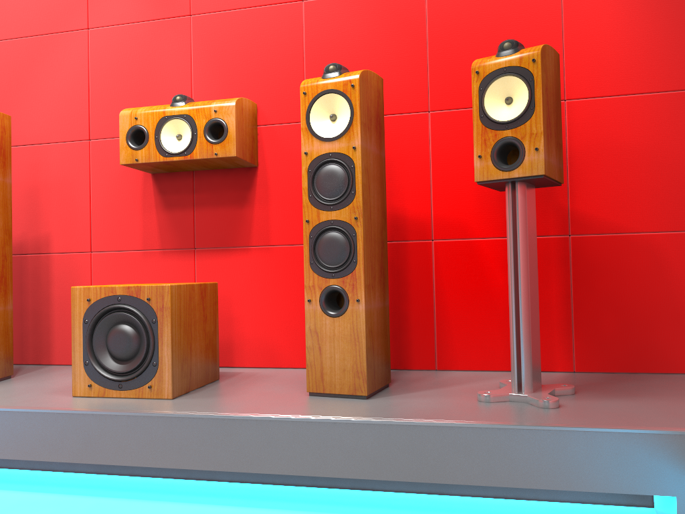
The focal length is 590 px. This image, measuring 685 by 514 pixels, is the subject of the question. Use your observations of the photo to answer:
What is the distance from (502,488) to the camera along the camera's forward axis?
1.65 meters

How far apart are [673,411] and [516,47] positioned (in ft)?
3.56

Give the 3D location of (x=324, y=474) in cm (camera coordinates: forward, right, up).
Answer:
(156, -5, -57)

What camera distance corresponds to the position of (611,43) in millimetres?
2158

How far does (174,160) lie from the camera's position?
2.29 m

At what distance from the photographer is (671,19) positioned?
211cm

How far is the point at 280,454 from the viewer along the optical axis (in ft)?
5.20

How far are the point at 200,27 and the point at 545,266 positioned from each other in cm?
173

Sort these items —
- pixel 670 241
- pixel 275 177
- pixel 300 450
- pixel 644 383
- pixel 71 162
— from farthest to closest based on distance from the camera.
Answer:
1. pixel 71 162
2. pixel 275 177
3. pixel 670 241
4. pixel 644 383
5. pixel 300 450

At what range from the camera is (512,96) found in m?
1.72

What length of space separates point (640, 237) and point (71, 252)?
2.34m

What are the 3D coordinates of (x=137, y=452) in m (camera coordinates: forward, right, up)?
(1.68, -0.58, -0.55)

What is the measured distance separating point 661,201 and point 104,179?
225cm

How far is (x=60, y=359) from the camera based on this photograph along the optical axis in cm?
265

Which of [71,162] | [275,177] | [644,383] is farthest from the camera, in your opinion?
[71,162]

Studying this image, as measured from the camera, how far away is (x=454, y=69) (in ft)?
7.49

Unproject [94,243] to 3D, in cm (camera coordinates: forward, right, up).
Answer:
(262, -110, 6)

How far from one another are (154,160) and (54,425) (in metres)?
1.04

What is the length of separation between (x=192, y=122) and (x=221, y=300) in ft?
2.39

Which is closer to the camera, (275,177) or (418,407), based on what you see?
(418,407)

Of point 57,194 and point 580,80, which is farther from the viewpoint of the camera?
point 57,194

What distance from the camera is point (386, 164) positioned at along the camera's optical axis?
233cm

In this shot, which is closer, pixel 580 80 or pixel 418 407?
pixel 418 407
